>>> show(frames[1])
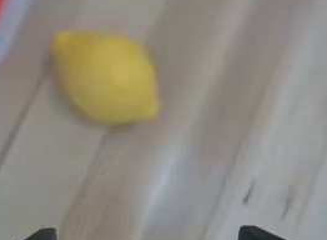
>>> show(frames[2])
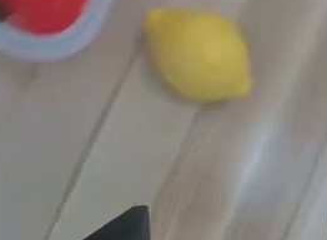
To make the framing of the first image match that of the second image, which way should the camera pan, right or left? Left
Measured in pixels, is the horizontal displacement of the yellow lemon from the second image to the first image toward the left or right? Left
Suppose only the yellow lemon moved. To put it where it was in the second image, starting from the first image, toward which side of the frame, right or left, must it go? Right
